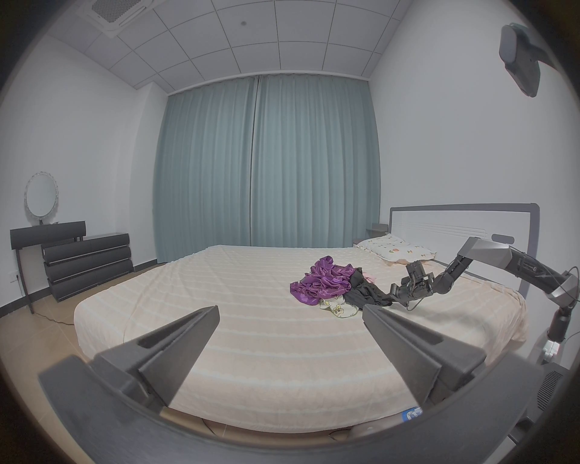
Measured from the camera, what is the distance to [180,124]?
71.88 inches

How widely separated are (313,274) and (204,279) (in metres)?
0.570

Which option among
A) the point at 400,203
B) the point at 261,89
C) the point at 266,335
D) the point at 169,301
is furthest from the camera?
the point at 261,89

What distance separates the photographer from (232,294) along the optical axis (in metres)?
0.635

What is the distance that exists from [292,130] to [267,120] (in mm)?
379

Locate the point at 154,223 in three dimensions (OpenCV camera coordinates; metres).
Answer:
(-2.120, -0.131, 1.998)

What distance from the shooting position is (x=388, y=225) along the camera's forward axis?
1.659 metres

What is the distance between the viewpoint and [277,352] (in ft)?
1.115

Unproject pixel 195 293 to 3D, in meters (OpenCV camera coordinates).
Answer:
(-0.408, 0.272, 0.599)

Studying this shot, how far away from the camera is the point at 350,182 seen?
1896 millimetres

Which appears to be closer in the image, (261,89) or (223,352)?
(223,352)

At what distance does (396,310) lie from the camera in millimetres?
480

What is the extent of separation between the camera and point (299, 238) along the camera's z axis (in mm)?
1978

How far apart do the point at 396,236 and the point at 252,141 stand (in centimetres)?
206.8

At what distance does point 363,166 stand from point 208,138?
7.090ft

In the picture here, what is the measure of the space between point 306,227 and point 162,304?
5.537 feet

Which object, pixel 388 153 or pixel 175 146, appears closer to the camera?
pixel 388 153

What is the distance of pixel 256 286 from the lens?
71.9 cm

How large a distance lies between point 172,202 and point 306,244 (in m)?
2.017

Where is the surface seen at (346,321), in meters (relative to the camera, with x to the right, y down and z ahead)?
(0.193, 0.301, 0.465)

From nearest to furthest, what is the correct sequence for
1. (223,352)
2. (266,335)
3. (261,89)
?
(223,352) → (266,335) → (261,89)

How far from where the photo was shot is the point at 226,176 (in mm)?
1910

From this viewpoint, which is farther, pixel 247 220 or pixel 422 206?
pixel 247 220
